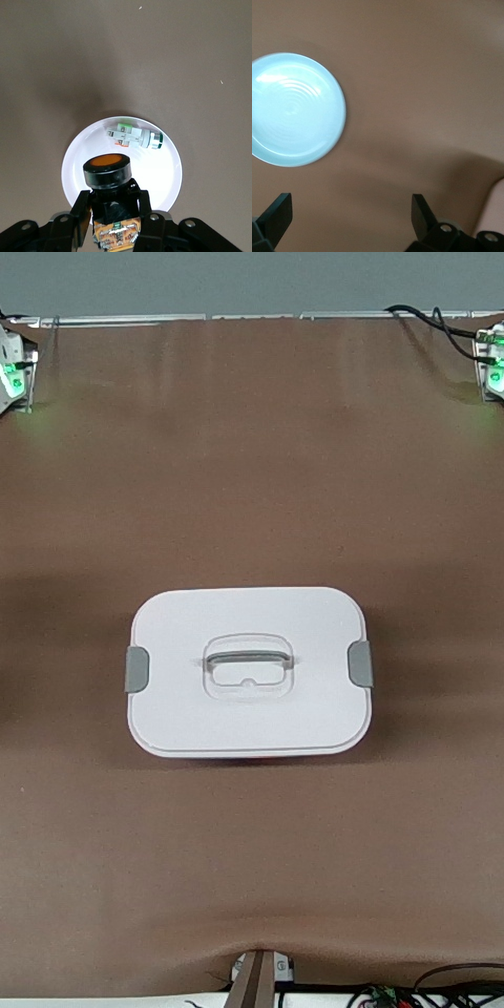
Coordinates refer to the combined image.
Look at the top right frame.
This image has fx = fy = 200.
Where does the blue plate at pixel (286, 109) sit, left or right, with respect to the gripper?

Left, judging by the image.

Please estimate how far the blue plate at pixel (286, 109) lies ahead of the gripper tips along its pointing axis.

That'd be 18.9cm.

